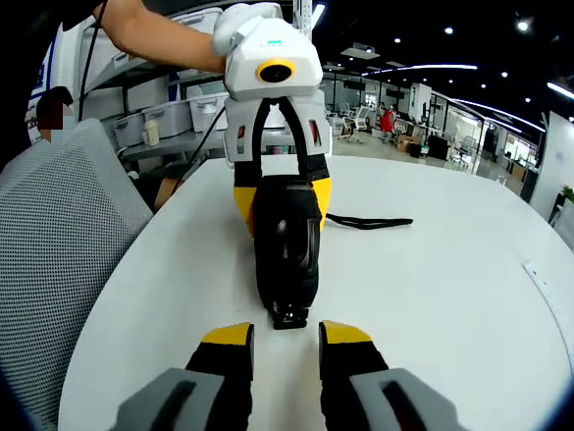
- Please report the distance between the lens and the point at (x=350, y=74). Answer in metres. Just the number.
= 4.739
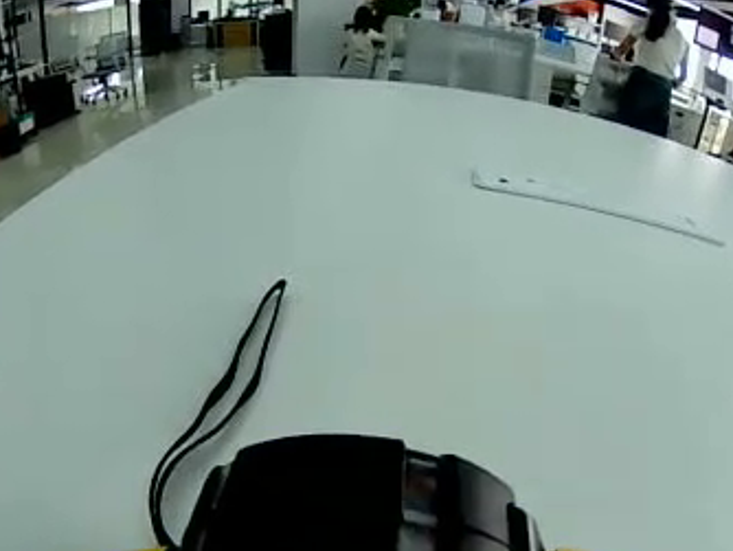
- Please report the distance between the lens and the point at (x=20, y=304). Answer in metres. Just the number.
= 0.252
